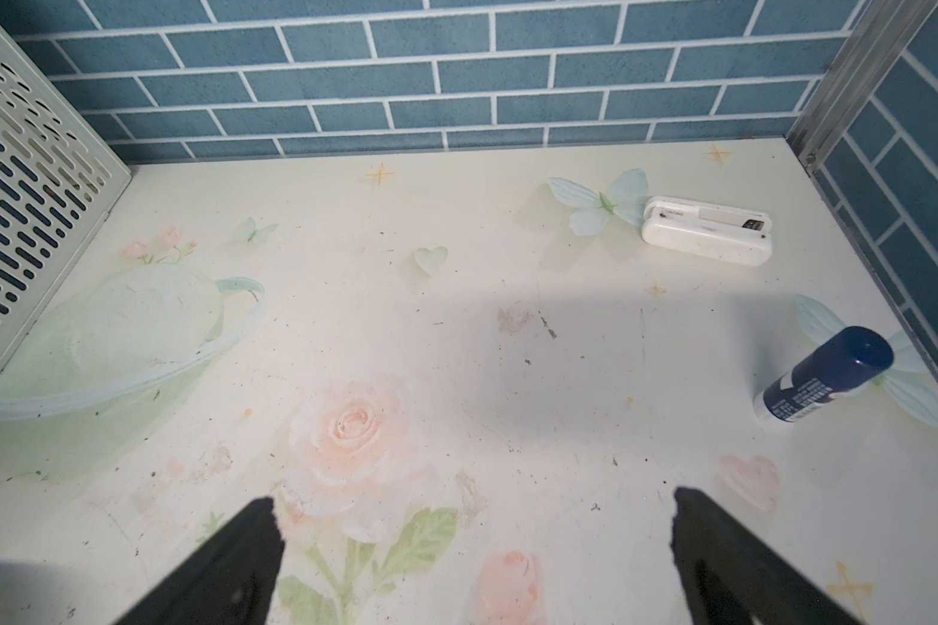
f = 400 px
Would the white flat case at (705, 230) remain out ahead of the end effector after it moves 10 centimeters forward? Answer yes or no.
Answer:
Yes.
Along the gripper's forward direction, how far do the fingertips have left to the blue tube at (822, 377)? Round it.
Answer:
Approximately 13 centimeters.
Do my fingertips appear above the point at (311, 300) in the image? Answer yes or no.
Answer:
No.
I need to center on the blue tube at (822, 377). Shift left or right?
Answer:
Right.
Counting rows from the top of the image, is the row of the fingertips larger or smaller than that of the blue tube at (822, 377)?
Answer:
Larger.
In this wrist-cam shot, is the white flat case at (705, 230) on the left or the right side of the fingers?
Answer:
Right.
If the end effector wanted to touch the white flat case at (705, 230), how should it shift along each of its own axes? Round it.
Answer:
21 centimeters to the right, 4 centimeters down, 28 centimeters forward.
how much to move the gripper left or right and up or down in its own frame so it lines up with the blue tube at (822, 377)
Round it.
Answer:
21 centimeters to the right, 7 centimeters down.
